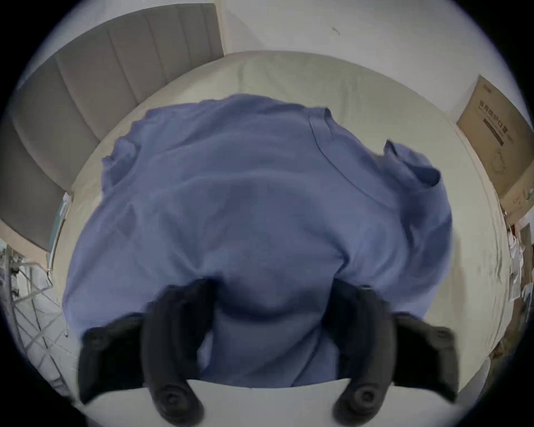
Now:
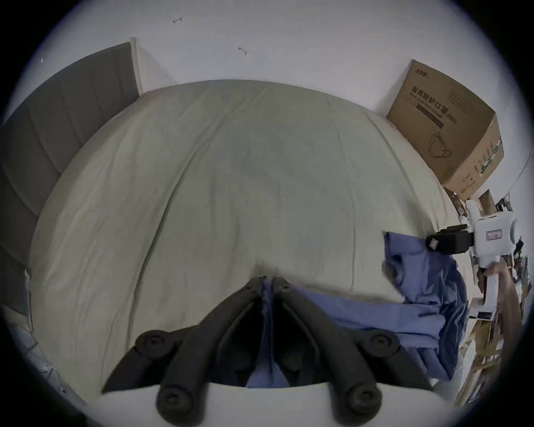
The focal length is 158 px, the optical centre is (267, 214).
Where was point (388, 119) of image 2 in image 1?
[459, 126]
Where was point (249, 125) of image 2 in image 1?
[379, 96]
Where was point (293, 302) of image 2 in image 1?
on the gripper
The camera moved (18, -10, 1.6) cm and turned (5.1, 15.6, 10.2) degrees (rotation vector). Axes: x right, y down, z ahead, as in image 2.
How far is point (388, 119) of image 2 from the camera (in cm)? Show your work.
In image 1: (459, 126)
Lens distortion: too large to triangulate
Depth by eye ≈ 69.2 cm
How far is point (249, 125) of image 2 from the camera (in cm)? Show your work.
In image 1: (379, 96)
Lens distortion: too large to triangulate
Depth by eye ≈ 31.2 cm
